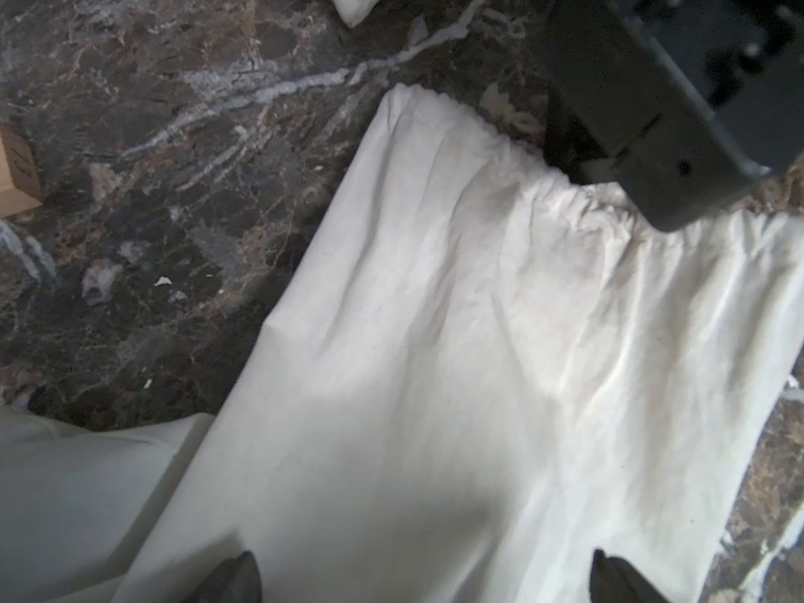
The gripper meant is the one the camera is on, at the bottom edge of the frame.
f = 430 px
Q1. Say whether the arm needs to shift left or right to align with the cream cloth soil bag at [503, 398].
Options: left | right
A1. right

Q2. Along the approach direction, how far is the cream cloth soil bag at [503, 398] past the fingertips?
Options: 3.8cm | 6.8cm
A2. 3.8cm

